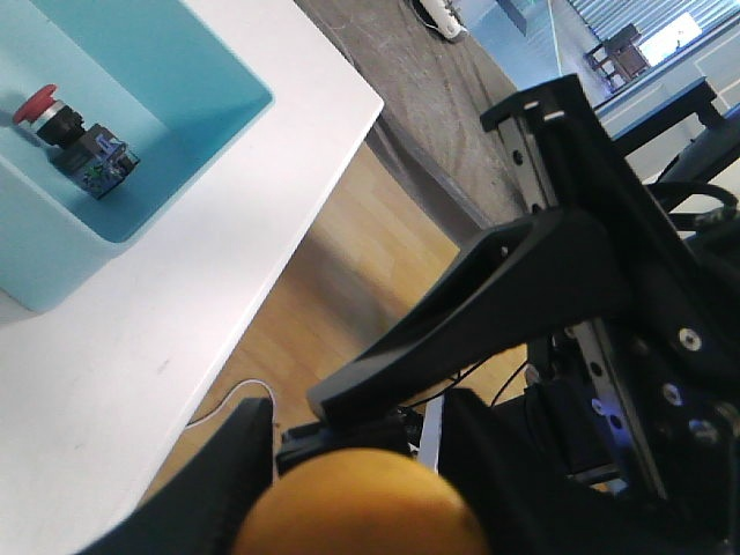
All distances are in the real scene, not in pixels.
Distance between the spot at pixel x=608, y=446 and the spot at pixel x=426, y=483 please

10.9 centimetres.

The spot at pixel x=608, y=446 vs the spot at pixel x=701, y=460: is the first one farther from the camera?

Yes.

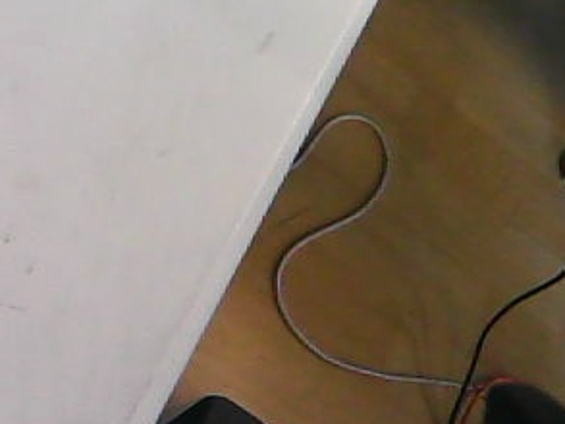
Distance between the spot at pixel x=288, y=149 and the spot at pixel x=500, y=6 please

119.5 centimetres.

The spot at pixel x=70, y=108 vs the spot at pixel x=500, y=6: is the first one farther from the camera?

No.

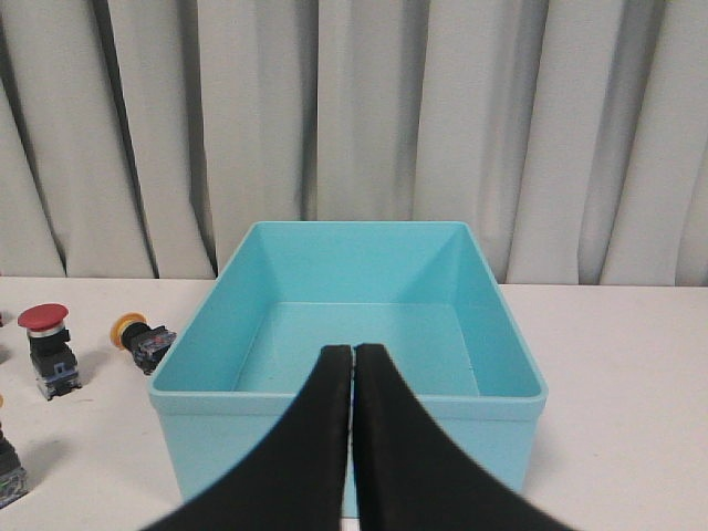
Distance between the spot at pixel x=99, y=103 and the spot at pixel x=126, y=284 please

21.6 centimetres.

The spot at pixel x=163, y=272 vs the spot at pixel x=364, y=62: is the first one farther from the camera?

Yes.

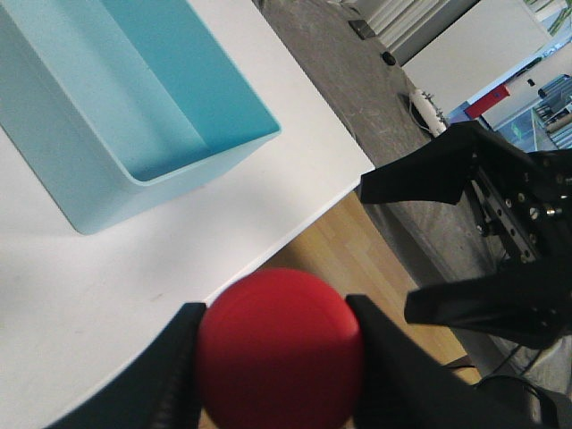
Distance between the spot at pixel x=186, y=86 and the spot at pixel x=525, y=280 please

44.4 centimetres.

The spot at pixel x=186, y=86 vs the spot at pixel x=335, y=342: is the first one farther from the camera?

Yes.

